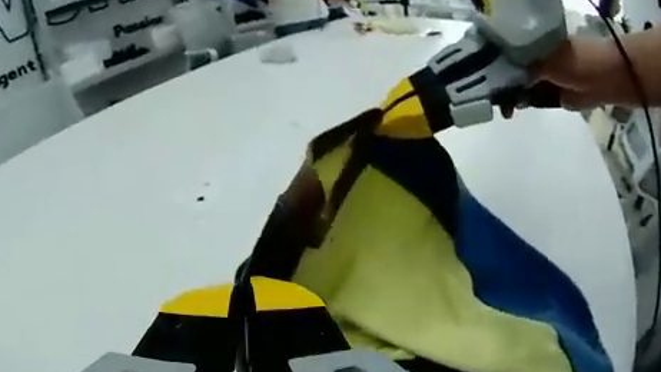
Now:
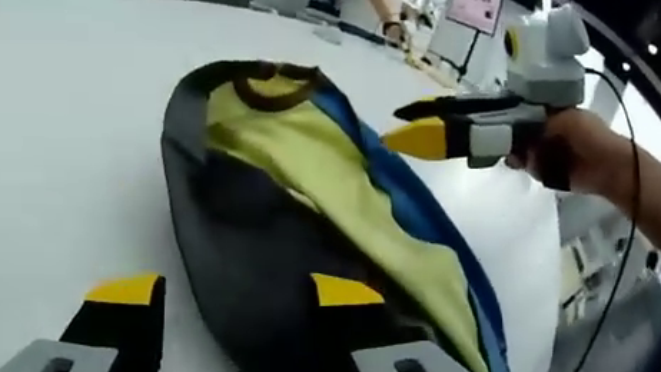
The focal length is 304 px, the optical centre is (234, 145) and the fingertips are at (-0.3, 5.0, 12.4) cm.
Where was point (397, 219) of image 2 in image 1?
[480, 296]
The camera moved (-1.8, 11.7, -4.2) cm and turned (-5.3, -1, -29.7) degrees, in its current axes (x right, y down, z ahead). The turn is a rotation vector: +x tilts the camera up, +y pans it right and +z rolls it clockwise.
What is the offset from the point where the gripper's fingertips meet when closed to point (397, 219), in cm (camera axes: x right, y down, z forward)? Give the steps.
Match in image 1: (480, 296)
Lens distortion: too large to triangulate
Estimated depth ~ 22.5 cm
Right of the camera ~ 13.7 cm
Down from the camera ~ 6.2 cm
Offset = (right, down, depth) - fingertips = (13.7, 6.2, 22.5) - (-0.3, 5.0, 12.4) = (14.0, 1.2, 10.1) cm
Between the fingers? no
